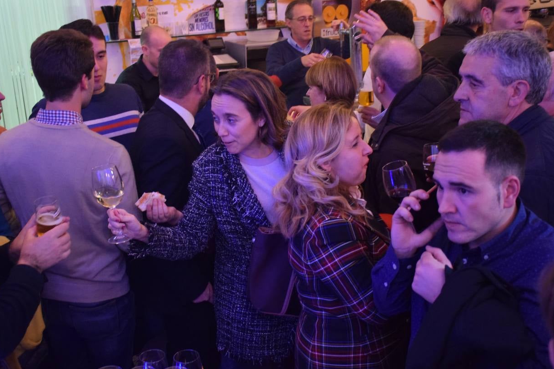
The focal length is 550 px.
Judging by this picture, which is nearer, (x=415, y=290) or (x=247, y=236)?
(x=415, y=290)

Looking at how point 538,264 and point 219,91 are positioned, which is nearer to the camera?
point 538,264

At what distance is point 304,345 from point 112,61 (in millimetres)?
4408

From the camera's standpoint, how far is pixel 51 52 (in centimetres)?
223

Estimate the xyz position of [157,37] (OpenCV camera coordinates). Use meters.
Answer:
(-0.90, -1.11, 4.17)

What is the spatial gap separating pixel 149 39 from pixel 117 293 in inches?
95.5

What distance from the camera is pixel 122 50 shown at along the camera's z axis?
554 cm

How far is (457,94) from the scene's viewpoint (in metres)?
2.20

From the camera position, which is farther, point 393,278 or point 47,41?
point 47,41

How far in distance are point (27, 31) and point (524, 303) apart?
17.1 feet

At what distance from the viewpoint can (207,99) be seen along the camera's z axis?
2830 mm

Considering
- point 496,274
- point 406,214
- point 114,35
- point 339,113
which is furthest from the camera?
point 114,35

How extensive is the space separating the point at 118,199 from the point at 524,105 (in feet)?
5.06

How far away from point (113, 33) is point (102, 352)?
12.5ft

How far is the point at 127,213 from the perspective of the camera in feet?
6.75

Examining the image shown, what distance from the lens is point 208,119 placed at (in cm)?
305

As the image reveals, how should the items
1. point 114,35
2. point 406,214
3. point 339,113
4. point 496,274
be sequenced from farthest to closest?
point 114,35 > point 339,113 > point 406,214 > point 496,274

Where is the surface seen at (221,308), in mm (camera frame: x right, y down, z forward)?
(-236, 526, 2330)

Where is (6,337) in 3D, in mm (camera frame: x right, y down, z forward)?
(-788, 448, 1605)

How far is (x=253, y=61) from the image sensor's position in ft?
18.6

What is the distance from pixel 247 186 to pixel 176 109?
68 centimetres

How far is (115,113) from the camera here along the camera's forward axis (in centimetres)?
318

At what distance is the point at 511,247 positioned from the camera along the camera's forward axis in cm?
145
